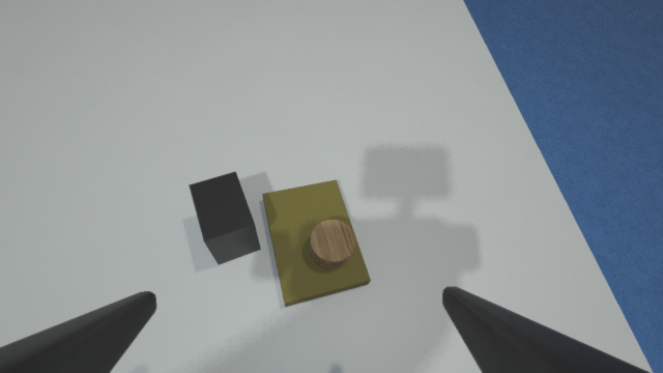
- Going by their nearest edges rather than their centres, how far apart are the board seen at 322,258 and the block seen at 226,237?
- About 0.9 cm
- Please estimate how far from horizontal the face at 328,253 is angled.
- About 0°
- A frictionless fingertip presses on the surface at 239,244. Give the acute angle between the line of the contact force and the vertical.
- About 90°
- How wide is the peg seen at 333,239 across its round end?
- About 3.1 cm
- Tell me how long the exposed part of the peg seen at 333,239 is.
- About 1.9 cm
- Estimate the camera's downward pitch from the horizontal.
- About 58°
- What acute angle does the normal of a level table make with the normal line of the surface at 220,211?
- About 0°
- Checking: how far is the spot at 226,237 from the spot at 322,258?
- About 6.4 cm
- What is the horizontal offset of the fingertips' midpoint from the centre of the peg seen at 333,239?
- About 6.2 cm
